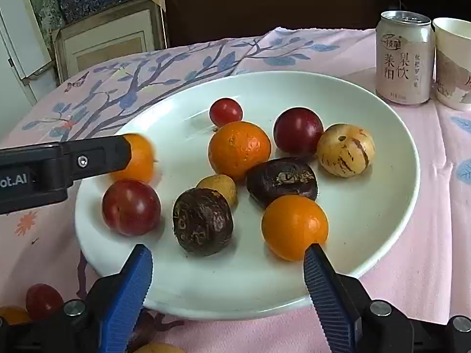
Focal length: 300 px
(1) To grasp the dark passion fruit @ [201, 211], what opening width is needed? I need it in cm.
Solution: Looks like 3.7 cm.
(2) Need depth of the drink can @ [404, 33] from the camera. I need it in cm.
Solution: 22.1 cm from the camera.
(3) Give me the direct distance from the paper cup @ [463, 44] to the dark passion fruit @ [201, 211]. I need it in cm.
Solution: Looks like 27.0 cm.
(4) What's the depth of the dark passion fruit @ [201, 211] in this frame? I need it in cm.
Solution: Maybe 17.1 cm.
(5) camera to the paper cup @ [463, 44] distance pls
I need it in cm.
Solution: Estimated at 19.2 cm.
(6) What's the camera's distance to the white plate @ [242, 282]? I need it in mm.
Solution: Maybe 165 mm.
